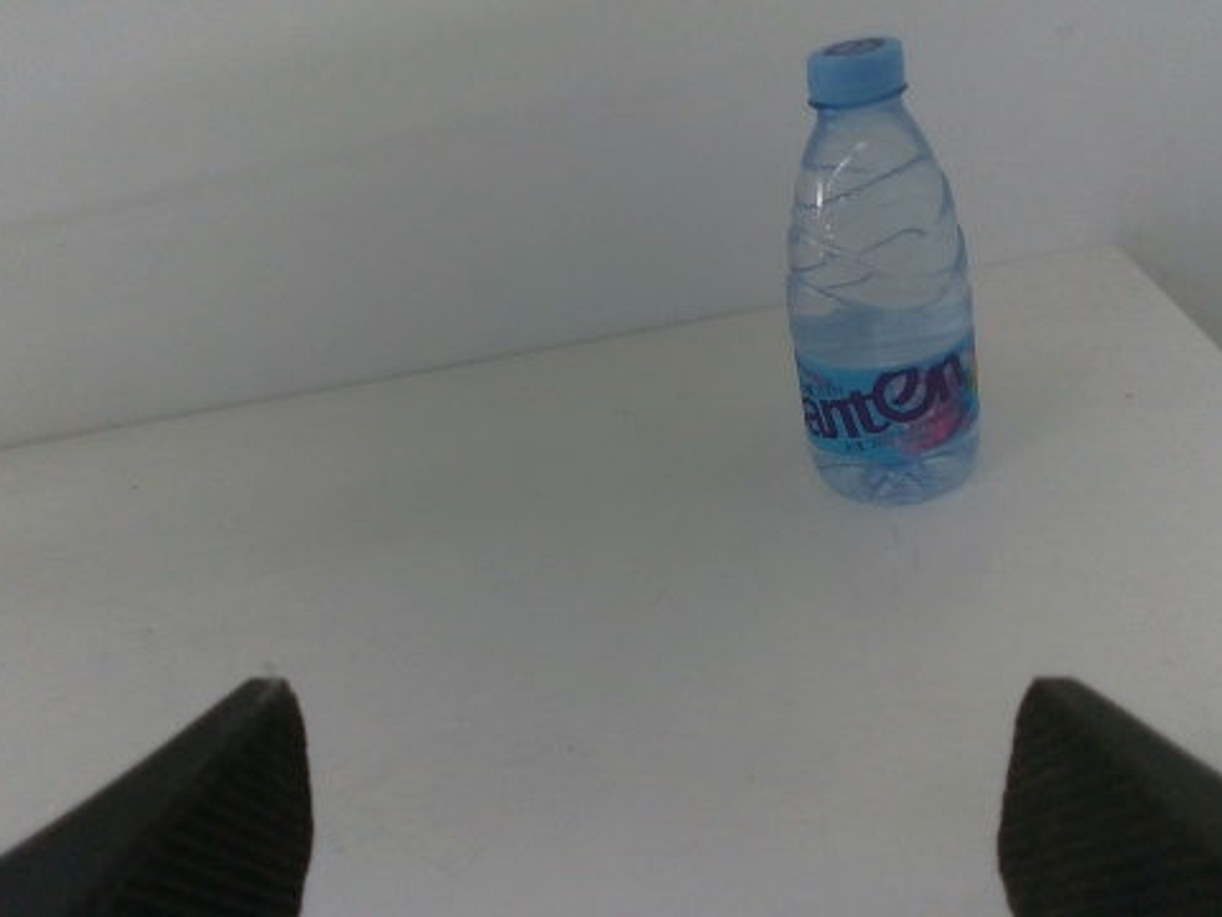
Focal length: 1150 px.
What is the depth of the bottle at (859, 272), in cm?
39.4
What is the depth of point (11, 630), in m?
0.49
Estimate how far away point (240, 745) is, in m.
0.10
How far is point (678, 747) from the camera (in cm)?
35.4
